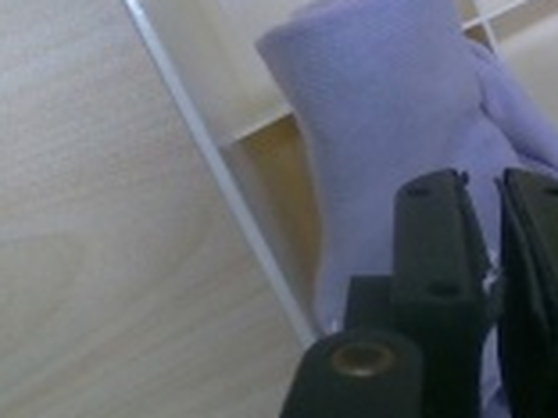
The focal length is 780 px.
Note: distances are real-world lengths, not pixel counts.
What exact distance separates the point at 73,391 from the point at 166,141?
74 mm

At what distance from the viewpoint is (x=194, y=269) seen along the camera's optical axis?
8.61 inches

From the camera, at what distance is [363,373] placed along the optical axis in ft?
0.228

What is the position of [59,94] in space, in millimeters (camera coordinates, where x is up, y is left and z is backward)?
(30, 55, -210)

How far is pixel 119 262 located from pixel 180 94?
0.315 feet

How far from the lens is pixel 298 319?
12.5cm

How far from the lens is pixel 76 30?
20.6 centimetres

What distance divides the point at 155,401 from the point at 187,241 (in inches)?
1.86

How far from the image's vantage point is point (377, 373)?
6.9 centimetres

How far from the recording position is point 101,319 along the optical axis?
0.728 ft

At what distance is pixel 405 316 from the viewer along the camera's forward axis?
7.7 cm

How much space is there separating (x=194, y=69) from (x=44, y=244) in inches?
3.34

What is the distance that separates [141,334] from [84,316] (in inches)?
0.62

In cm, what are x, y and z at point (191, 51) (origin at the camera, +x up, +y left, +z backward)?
(3.3, 1.8, -16.6)

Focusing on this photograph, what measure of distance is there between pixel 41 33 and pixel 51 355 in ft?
0.282

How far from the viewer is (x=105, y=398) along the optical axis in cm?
22.7

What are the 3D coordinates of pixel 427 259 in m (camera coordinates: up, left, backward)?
(-0.005, -0.016, -0.083)

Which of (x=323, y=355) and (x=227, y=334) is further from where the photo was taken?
(x=227, y=334)

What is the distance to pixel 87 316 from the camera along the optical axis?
0.222 m
